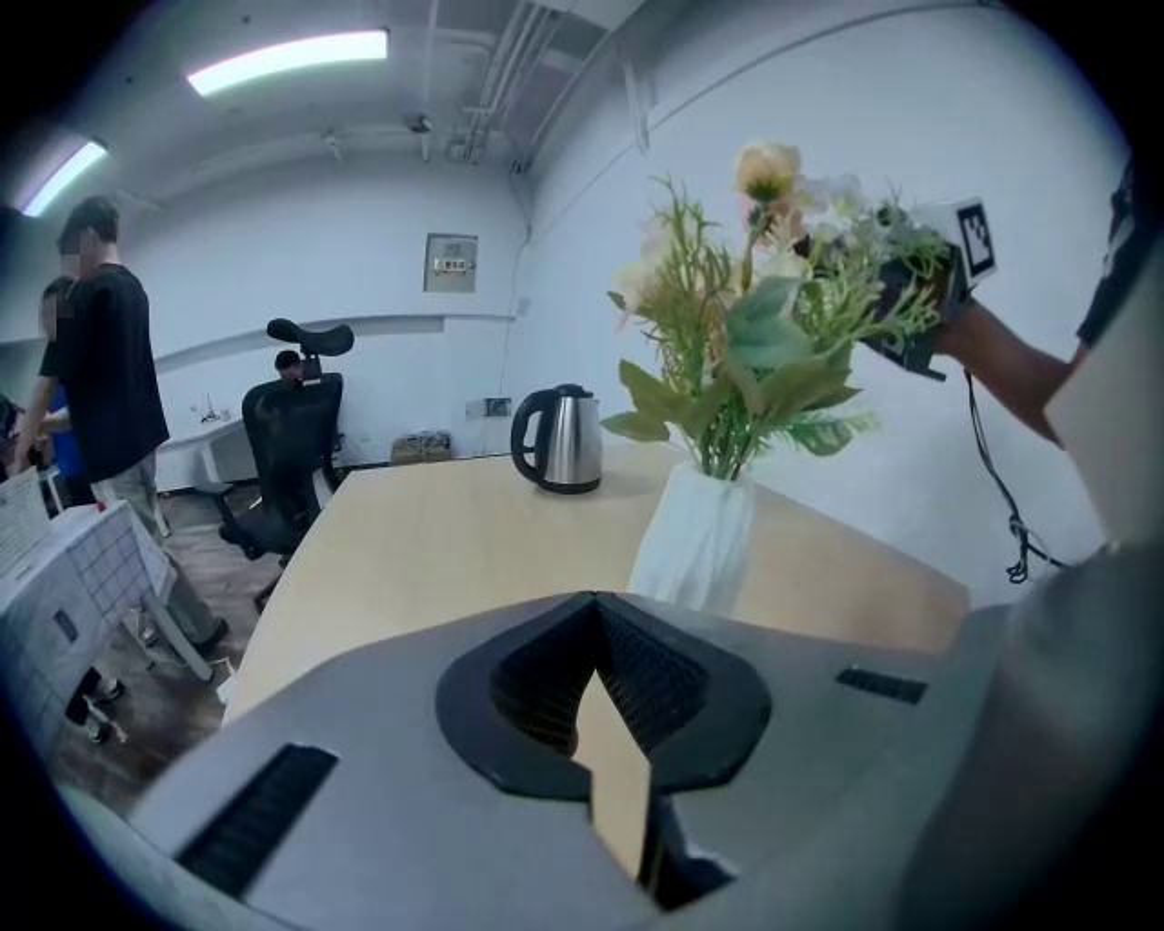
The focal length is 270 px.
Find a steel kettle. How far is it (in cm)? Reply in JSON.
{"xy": [568, 440], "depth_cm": 54.8}
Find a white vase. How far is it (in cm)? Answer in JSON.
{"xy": [693, 551], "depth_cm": 12.1}
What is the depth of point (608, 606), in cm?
9.6
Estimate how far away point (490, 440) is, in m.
2.663
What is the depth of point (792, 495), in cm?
58.7
